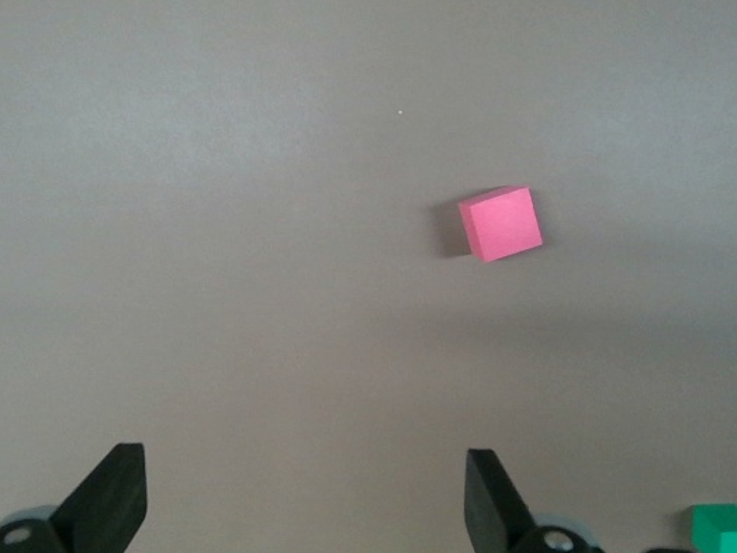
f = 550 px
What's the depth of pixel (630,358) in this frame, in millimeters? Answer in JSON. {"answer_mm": 627}
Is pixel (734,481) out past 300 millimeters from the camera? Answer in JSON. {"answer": true}
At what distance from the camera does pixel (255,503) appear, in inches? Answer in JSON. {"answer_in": 25.6}
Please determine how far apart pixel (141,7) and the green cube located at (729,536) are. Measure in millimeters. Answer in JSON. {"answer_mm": 850}
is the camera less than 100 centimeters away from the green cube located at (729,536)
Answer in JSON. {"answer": true}
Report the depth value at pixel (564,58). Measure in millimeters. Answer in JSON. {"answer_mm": 568}
